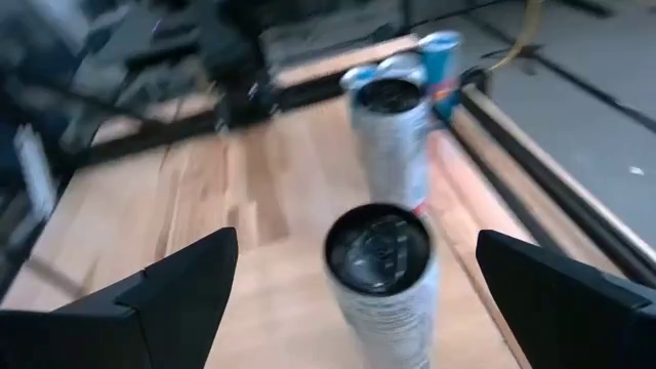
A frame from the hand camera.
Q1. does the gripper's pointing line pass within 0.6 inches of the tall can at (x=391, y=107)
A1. no

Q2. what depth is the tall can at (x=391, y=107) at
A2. approximately 10 inches

